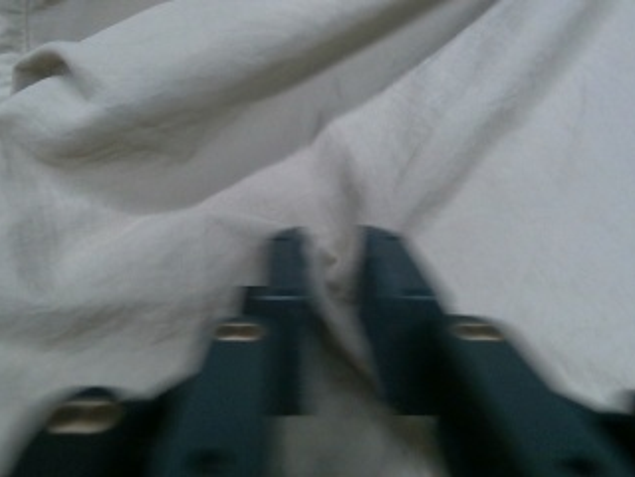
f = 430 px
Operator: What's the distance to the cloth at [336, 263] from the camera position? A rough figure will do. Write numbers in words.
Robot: Ten centimetres
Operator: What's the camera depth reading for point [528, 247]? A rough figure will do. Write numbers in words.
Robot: Eleven centimetres
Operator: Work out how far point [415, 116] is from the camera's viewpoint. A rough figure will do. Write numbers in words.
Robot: Thirteen centimetres
